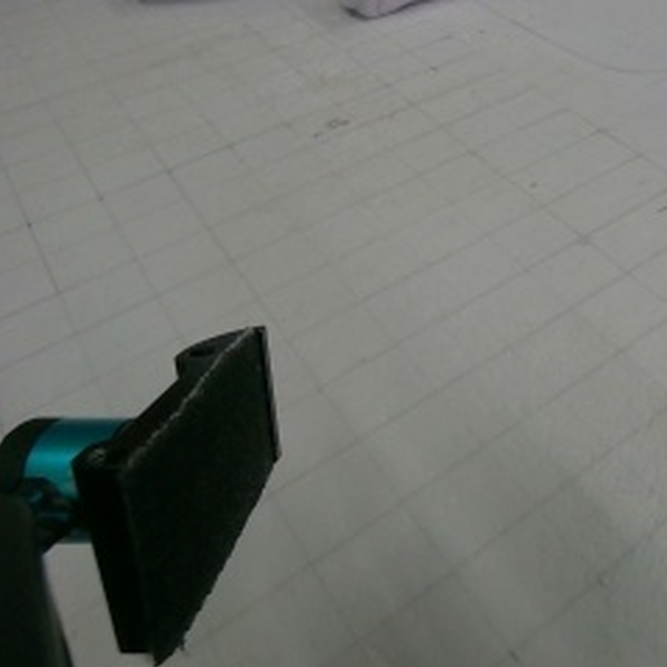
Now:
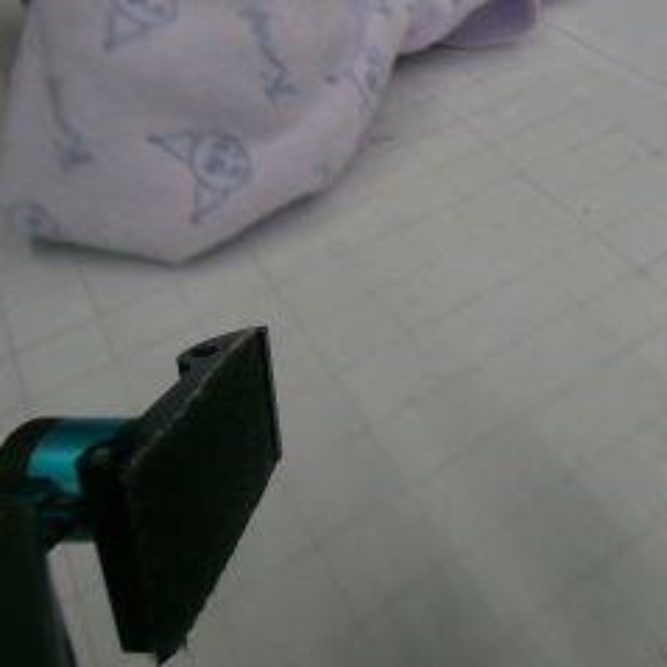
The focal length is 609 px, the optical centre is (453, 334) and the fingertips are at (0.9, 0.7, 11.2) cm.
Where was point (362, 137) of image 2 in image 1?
[316, 121]
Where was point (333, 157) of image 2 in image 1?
[288, 138]
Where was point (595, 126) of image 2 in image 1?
[544, 108]
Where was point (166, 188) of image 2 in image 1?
[122, 165]
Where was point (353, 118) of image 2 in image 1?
[304, 103]
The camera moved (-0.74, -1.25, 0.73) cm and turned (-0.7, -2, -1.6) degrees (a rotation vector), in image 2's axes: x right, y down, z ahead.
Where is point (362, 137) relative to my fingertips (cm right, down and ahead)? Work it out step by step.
Same point in image 1: (316, 121)
Lens distortion: small
Corrected for the turn = (316, 121) rotated by (0.7, 2, 1.6) degrees = (344, 111)
Shift in y = 111 - 137 = -26 px
Pixels from centre = 111 - 334 = -223 px
Depth = (focal length × move down - pixels from centre × move ahead) / shift = (609 × (-1.25) - (-223) × 0.73) / (-26) = (-761.25 - (-162.79)) / (-26) = -598.46 / (-26) = 23.0 cm
Right of the camera = (x - centre x) × depth / focal length = (362 - 453) × 23.0 / 609 = -3.4 cm
Down from the camera = (y - centre y) × depth / focal length = (137 - 334) × 23.0 / 609 = -7.4 cm
Offset = (right, down, depth) - fingertips = (-3.4, -7.4, 23.0) - (0.9, 0.7, 11.2) = (-4.3, -8.1, 11.8) cm
Between the fingers? no
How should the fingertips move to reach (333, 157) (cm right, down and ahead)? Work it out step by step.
Same point in image 1: (288, 138)
Lens distortion: small
Corrected for the turn = (288, 138) rotated by (0.7, 2, 1.6) degrees = (316, 127)
Shift in y = 127 - 157 = -30 px
Pixels from centre = 127 - 334 = -207 px
Depth = (focal length × move down - pixels from centre × move ahead) / shift = (609 × (-1.25) - (-207) × 0.73) / (-30) = (-761.25 - (-151.11)) / (-30) = -610.14 / (-30) = 20.3 cm
Right of the camera = (x - centre x) × depth / focal length = (333 - 453) × 20.3 / 609 = -4.0 cm
Down from the camera = (y - centre y) × depth / focal length = (157 - 334) × 20.3 / 609 = -5.9 cm
Offset = (right, down, depth) - fingertips = (-4.0, -5.9, 20.3) - (0.9, 0.7, 11.2) = (-4.9, -6.6, 9.1) cm
Between the fingers? no
